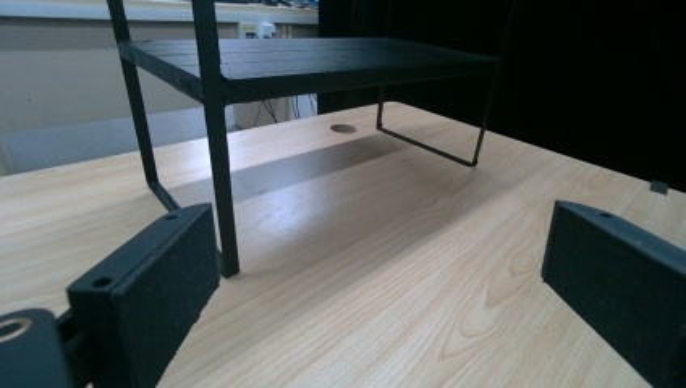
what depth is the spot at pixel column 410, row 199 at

50.4 centimeters

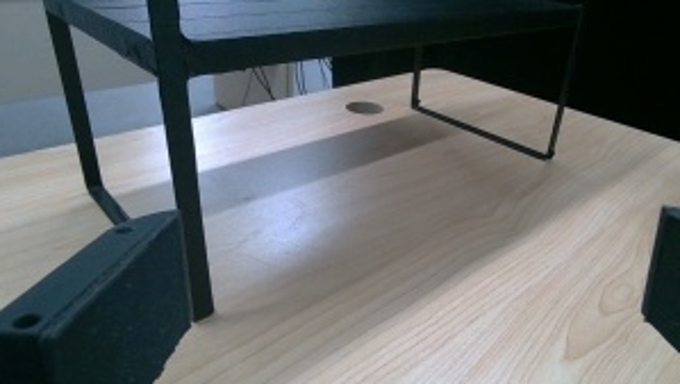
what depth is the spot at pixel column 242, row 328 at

32.3 centimeters

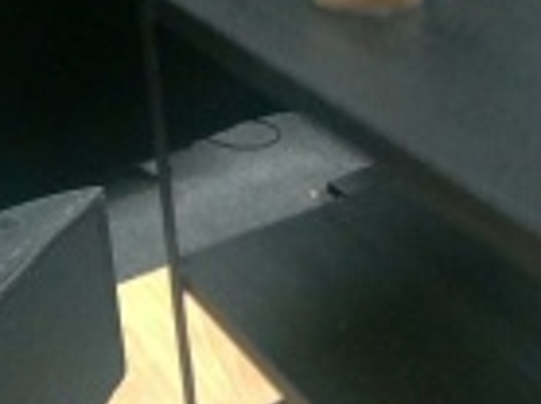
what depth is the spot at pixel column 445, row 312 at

47.0 centimeters

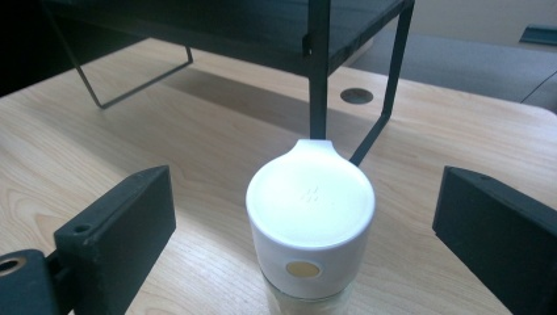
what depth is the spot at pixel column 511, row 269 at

7.0 centimeters

